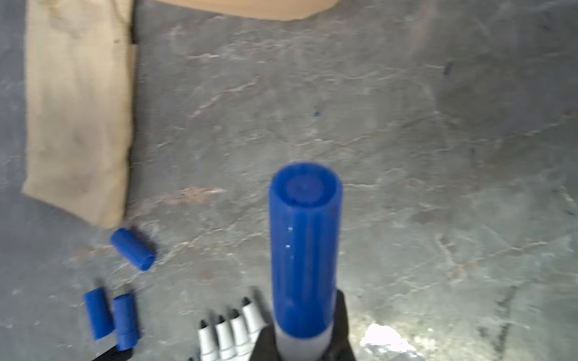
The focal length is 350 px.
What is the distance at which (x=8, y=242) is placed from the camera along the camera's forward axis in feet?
1.197

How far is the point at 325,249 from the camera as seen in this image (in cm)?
6.3

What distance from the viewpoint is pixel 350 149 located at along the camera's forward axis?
17.7cm

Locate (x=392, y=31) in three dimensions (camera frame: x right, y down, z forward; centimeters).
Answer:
(4.9, -6.7, 15.9)

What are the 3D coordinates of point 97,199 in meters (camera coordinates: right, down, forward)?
(-0.142, 0.012, 0.266)

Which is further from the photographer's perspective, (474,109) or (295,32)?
(295,32)

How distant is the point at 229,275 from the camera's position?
22.9 centimetres

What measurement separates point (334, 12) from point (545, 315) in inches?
6.24

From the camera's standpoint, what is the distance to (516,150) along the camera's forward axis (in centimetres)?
14.3

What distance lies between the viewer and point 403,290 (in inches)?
6.88

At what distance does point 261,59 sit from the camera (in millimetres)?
195

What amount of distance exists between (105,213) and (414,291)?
0.216 meters

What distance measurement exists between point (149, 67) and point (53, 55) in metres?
0.101

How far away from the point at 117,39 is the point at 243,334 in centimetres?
19.7

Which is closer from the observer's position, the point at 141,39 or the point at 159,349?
the point at 141,39

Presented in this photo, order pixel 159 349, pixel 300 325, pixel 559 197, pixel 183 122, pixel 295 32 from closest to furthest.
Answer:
pixel 300 325 → pixel 559 197 → pixel 295 32 → pixel 183 122 → pixel 159 349

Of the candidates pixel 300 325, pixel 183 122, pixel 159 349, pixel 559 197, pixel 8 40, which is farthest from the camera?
pixel 8 40

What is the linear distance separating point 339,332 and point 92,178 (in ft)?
0.818

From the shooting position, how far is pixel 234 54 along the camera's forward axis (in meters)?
0.204

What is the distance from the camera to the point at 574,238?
0.138m

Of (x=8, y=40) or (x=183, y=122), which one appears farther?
(x=8, y=40)

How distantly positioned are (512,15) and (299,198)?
0.136 meters

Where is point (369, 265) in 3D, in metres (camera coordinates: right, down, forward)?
(0.041, 0.040, 0.182)
